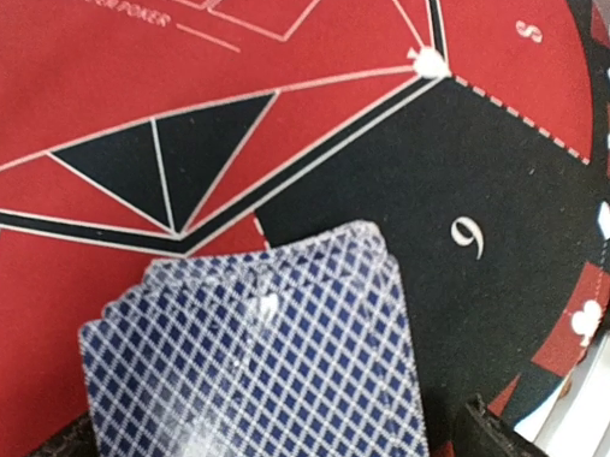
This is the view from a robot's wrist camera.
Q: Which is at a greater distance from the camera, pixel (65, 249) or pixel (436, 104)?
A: pixel (436, 104)
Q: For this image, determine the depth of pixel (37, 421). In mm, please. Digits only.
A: 93
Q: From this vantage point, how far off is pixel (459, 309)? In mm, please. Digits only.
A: 114
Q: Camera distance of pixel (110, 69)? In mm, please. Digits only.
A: 129
